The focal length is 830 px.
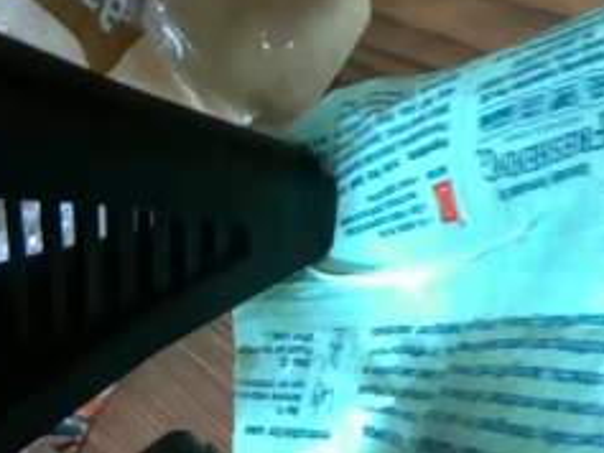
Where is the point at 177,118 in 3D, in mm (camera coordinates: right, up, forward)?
(-17, 16, 126)

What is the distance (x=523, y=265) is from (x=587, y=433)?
0.022 metres

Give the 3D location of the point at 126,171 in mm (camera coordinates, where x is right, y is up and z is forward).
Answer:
(-23, 8, 118)

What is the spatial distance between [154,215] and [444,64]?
0.053 metres

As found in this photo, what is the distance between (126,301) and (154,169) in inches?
0.84

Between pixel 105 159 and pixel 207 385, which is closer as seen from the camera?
pixel 105 159

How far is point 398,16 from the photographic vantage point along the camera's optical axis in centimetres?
14.4

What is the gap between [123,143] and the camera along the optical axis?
11.7 centimetres

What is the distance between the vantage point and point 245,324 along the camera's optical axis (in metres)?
0.158

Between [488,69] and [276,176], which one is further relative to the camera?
[276,176]

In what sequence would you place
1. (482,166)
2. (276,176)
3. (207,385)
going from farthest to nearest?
(207,385), (276,176), (482,166)

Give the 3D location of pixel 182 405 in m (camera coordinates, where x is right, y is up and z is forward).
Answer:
(-0.029, -0.046, 0.228)

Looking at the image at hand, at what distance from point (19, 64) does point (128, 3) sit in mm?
78

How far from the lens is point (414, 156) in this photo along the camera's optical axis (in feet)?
0.390

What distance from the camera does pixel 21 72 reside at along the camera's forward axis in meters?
0.116

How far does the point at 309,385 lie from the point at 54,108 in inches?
2.35

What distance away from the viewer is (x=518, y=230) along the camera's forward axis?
0.339ft

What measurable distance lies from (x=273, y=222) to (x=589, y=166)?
5.6 centimetres

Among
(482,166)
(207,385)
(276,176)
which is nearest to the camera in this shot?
(482,166)

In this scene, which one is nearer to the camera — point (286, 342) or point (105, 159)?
point (105, 159)

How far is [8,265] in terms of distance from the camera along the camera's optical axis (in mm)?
118

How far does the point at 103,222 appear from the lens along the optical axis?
0.124m

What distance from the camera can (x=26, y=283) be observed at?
121 millimetres
